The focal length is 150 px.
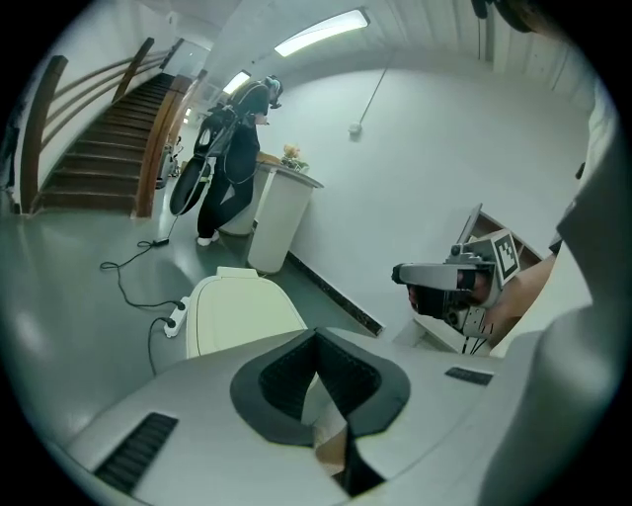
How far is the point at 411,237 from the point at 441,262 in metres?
0.25

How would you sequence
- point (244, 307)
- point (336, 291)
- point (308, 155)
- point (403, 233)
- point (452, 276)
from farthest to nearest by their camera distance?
point (308, 155), point (336, 291), point (403, 233), point (244, 307), point (452, 276)

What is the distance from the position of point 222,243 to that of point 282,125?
1.77 m

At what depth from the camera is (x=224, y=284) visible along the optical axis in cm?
30.5

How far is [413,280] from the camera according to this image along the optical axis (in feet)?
0.55

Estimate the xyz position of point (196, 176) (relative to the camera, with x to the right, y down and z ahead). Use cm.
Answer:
(-80.7, -50.9, 77.7)

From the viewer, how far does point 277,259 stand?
1.16 m

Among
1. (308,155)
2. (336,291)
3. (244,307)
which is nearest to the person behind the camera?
(244,307)

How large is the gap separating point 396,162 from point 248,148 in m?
1.05

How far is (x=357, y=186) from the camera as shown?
108.8cm

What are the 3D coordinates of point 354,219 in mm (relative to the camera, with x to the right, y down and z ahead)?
(290, -249, 1115)

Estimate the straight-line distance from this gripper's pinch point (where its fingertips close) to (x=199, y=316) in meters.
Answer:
0.23

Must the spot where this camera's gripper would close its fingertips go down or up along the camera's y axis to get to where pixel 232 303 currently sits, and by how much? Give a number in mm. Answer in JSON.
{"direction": "down", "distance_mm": 50}

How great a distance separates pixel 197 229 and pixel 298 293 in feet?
3.31

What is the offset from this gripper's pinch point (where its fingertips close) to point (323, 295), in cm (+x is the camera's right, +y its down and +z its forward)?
(5.1, 30.8, 111.7)

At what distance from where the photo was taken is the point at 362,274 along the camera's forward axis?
1.07 m

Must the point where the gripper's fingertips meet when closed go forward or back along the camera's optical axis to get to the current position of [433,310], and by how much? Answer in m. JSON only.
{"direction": "forward", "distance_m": 0.085}

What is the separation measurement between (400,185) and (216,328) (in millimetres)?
1176

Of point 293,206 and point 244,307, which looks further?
point 293,206

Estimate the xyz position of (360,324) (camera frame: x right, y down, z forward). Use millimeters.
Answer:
(339, 552, 1046)

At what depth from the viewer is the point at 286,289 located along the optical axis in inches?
43.75

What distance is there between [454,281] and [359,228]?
3.242 ft

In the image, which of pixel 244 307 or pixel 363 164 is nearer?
pixel 244 307

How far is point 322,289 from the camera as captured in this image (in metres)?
1.28

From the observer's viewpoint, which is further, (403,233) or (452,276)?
(403,233)

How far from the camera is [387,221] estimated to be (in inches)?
38.04

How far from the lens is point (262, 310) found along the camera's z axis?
0.29m
